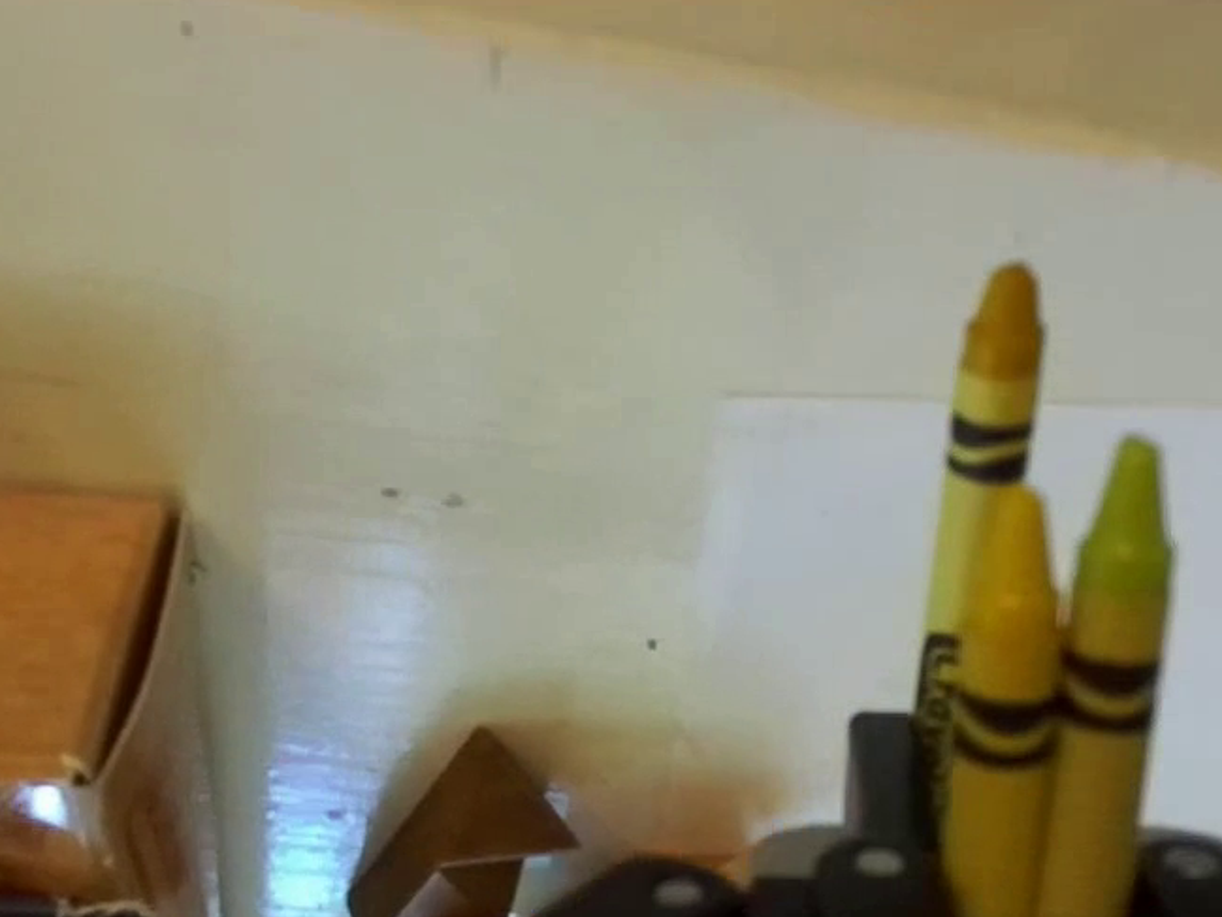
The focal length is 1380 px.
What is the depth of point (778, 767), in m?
0.267
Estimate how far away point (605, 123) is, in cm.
16.8
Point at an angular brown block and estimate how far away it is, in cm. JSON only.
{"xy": [434, 885], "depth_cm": 25.0}
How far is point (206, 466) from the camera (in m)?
0.201
